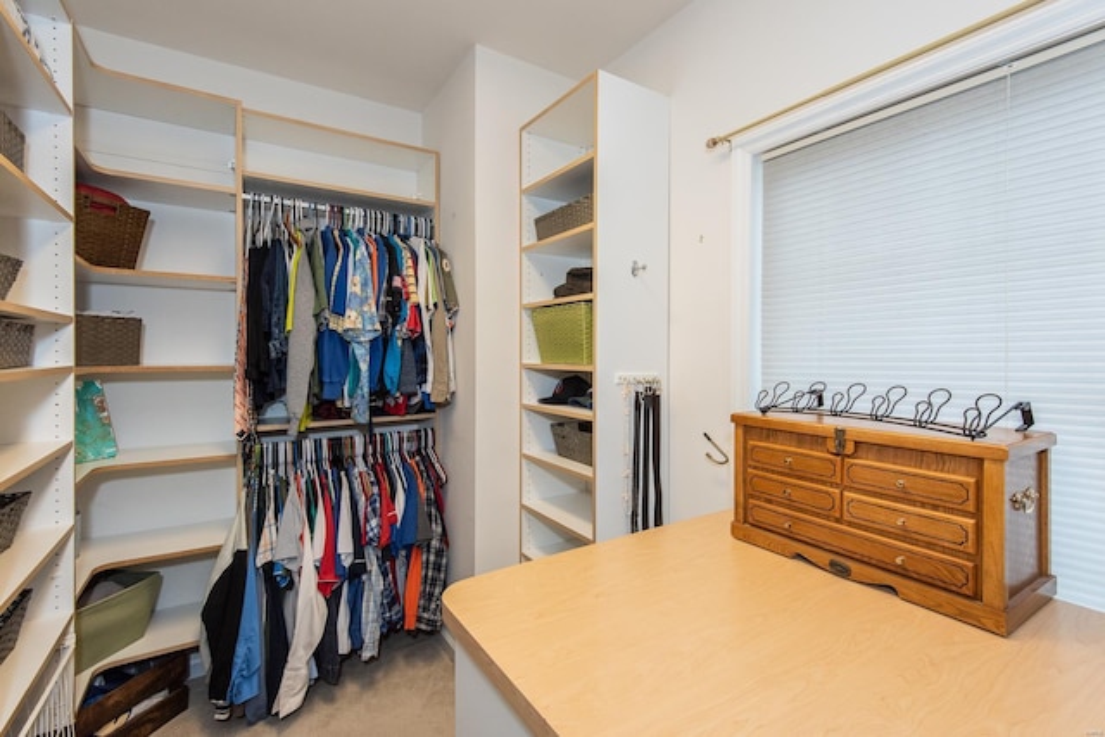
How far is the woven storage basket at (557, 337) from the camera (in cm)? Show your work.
Endpoints: (562, 303), (562, 364)
Real size ≈ 24.8 cm
Size in pixels = 364 − 303 = 61 px
Focal length ≈ 500 px
Distance from the camera = focal length × real size / size in pixels = 500 × 24.8 / 61 = 203.3 cm
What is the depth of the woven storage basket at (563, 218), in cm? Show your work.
Endpoints: (534, 230), (593, 207)
Real size ≈ 25.5 cm
Size in pixels = √((593 − 534)² + (230 − 207)²) = 63 px
Distance from the camera = focal length × real size / size in pixels = 500 × 25.5 / 63 = 202.4 cm
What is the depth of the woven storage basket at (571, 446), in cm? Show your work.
Endpoints: (583, 421), (584, 465)
Real size ≈ 18.5 cm
Size in pixels = √((584 − 583)² + (465 − 421)²) = 44 px
Distance from the camera = focal length × real size / size in pixels = 500 × 18.5 / 44 = 210.2 cm
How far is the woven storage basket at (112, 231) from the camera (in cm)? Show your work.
Endpoints: (109, 190), (109, 268)
Real size ≈ 29.2 cm
Size in pixels = 268 − 190 = 78 px
Distance from the camera = focal length × real size / size in pixels = 500 × 29.2 / 78 = 187.2 cm
